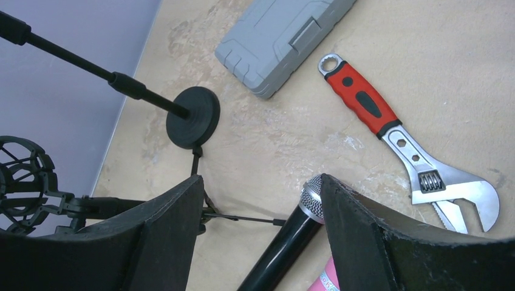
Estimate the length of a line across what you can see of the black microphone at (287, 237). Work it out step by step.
True size ≈ 3.3 cm
Edges: (278, 232), (304, 248)
Size in pixels = √((304 − 278)² + (248 − 232)²) = 31 px
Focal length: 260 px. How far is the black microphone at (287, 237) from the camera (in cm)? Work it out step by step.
Depth = focal length × true size ÷ size in pixels = 260 × 3.3 ÷ 31 = 27.7 cm
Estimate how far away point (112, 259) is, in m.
0.06
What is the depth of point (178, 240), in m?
0.10
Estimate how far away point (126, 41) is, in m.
0.61
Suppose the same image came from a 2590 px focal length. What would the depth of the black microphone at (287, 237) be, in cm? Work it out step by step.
Depth = focal length × true size ÷ size in pixels = 2590 × 3.3 ÷ 31 = 275.7 cm
